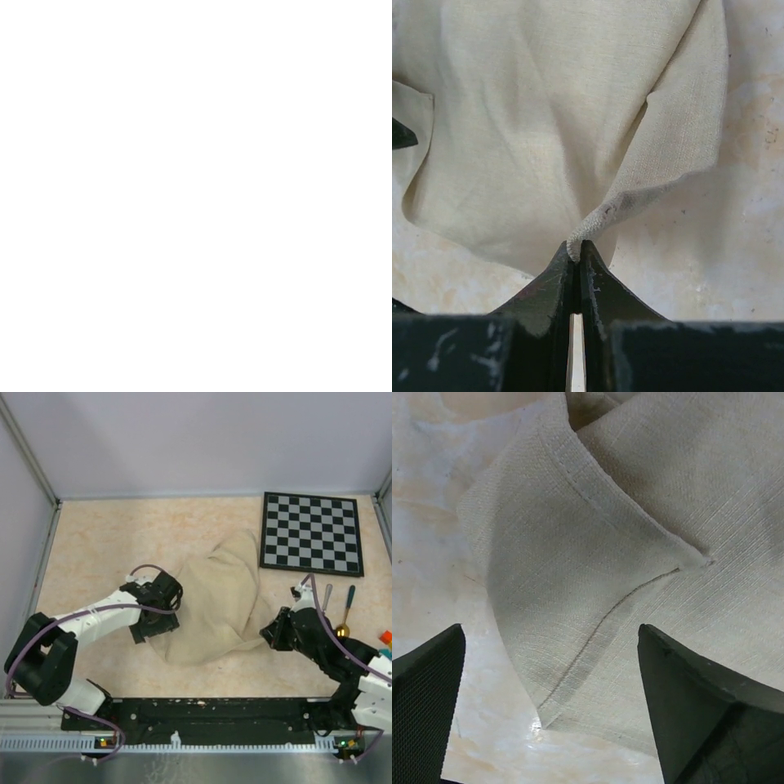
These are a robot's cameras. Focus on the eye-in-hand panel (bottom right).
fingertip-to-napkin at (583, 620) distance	3 cm.
